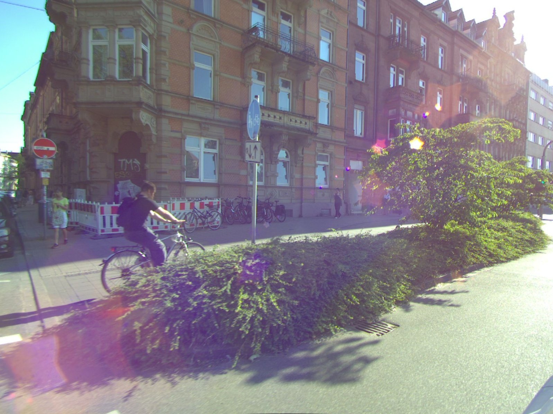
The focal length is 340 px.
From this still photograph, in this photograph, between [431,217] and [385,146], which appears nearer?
[431,217]

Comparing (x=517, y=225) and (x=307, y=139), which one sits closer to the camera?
(x=517, y=225)

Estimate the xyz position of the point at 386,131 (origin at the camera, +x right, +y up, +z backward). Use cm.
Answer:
(784, 513, -2402)

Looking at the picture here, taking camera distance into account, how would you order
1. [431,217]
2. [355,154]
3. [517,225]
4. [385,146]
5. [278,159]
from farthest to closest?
1. [355,154]
2. [278,159]
3. [517,225]
4. [385,146]
5. [431,217]

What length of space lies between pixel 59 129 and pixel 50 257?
14.2 metres

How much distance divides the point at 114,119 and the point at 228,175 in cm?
537

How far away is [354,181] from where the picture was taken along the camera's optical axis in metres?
24.1

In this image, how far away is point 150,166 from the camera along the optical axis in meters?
14.7

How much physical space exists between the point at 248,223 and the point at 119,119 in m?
6.94

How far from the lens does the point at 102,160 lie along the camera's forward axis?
14.9 m

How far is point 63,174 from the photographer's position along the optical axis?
23.9 meters

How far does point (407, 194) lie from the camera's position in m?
9.15

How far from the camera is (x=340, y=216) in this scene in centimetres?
1925

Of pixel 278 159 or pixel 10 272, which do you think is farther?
pixel 278 159

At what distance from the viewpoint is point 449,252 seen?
7.29 meters

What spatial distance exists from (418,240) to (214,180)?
11088 mm

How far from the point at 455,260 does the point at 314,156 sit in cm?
1370

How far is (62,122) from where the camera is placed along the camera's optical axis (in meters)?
19.8

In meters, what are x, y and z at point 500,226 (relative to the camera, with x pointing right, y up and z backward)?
(6.59, -0.55, -9.87)

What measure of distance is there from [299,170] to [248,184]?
3.60m

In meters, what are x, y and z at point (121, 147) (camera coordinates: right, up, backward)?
(-6.64, 2.49, -15.01)

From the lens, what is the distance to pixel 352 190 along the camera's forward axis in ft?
79.7

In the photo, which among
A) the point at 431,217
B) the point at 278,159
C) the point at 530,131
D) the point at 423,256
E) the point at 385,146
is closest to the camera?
the point at 423,256
